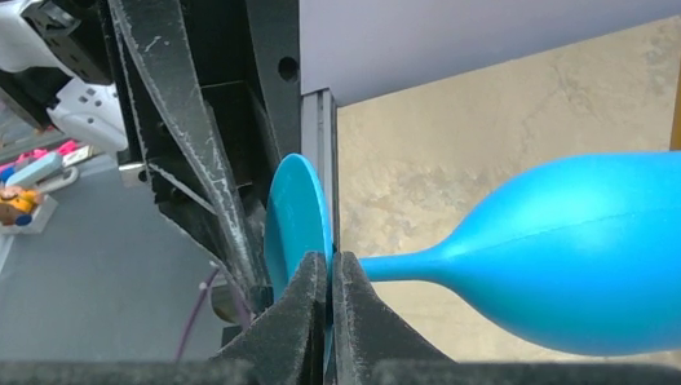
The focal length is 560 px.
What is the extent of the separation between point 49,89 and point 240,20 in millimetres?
395

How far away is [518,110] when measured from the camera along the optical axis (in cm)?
66.5

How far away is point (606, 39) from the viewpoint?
0.686 m

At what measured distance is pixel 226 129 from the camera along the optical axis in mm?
221

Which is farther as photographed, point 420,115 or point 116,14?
point 420,115

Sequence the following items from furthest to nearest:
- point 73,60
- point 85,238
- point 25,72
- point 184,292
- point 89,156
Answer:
point 89,156 → point 85,238 → point 184,292 → point 25,72 → point 73,60

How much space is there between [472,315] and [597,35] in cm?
43.1

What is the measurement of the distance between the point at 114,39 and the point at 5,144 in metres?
1.035

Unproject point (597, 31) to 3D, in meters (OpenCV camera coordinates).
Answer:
(0.331, -0.207, 0.726)

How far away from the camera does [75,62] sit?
32.3 centimetres

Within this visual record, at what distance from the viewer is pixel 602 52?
0.676 meters

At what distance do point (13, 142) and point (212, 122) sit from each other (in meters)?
1.052

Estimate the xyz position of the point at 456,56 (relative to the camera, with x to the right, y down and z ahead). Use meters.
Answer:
(0.155, -0.182, 0.755)

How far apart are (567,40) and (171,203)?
25.73 inches

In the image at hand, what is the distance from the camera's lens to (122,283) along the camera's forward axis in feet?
2.285

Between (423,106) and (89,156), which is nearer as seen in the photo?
(423,106)

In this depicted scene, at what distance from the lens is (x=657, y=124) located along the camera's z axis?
589mm

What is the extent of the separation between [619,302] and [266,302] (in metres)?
0.109

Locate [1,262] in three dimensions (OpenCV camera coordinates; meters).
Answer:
(-0.493, 0.103, 0.805)

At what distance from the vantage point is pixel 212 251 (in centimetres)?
21.5

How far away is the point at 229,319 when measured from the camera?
0.596 meters

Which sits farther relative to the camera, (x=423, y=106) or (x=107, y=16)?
(x=423, y=106)

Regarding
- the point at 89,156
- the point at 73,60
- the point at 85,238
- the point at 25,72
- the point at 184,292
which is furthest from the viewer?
the point at 89,156
